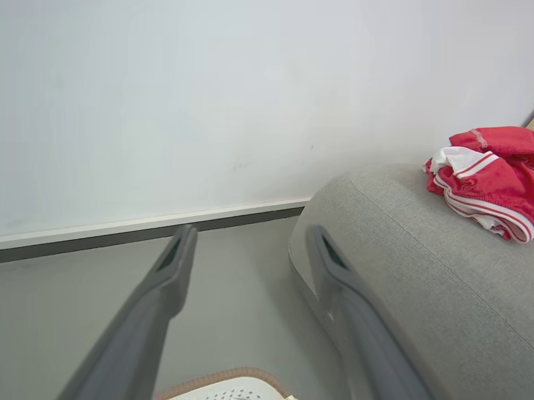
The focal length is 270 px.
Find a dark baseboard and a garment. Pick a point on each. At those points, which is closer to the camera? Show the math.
Dark baseboard: pixel (69, 248), depth ≈ 61.7 cm
Garment: pixel (492, 176), depth ≈ 37.2 cm
Comparison: 37.2 < 61.7
Closer to the camera: garment
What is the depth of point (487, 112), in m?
1.01
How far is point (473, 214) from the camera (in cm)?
40.4
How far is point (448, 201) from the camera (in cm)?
41.9
